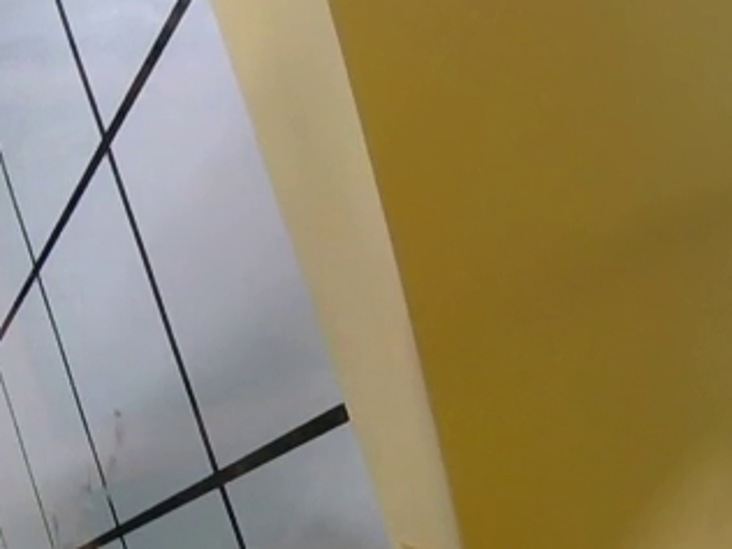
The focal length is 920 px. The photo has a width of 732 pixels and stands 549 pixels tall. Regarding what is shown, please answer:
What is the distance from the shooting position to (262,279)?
206 mm

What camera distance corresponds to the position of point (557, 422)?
5.27 inches

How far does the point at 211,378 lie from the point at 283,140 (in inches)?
3.06

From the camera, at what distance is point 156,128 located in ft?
0.783

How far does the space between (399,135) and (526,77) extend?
31 mm

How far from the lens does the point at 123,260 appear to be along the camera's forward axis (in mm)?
274

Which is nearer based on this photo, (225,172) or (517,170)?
(517,170)

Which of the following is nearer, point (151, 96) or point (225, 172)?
point (225, 172)

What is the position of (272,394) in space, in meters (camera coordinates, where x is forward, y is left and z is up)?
(0.213, 0.021, -0.028)

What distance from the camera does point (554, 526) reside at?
0.139m

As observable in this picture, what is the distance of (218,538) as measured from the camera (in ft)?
0.837

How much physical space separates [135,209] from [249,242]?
0.206 feet

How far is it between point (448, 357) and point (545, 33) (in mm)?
57

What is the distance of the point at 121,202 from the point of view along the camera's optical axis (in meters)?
0.268

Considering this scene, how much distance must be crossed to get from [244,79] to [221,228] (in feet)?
0.126

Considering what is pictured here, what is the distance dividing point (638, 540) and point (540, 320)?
1.35 inches

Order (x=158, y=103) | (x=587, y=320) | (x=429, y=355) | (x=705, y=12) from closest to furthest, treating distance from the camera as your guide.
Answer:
1. (x=705, y=12)
2. (x=587, y=320)
3. (x=429, y=355)
4. (x=158, y=103)

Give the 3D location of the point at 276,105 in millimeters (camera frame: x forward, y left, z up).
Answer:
(186, 17, 33)

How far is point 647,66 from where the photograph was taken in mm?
110

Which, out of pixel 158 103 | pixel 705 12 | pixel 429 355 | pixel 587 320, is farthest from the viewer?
pixel 158 103

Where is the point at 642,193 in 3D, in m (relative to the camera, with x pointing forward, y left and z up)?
(0.113, -0.035, 0.010)

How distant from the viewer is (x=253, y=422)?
224mm

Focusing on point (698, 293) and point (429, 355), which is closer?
point (698, 293)
